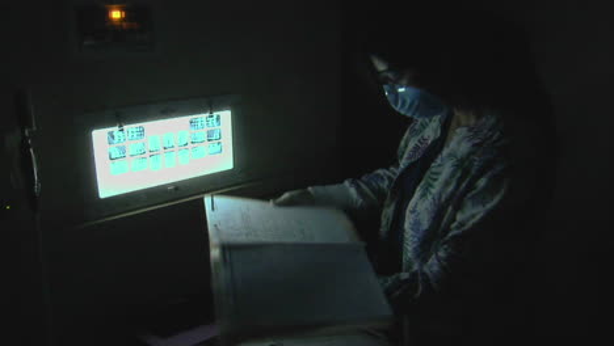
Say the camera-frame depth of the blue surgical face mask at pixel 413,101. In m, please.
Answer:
Approximately 1.76 meters
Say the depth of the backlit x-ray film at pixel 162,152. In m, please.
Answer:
Approximately 2.00 meters
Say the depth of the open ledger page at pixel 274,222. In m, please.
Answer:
Approximately 1.79 meters
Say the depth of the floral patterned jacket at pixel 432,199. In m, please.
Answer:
Approximately 1.69 meters
